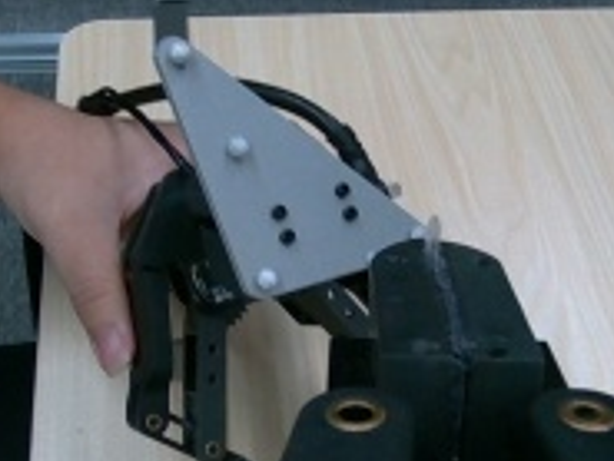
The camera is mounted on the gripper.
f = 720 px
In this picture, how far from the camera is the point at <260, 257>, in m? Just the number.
0.196
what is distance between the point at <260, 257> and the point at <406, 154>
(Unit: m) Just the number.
0.238
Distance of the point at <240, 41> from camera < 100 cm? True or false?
true
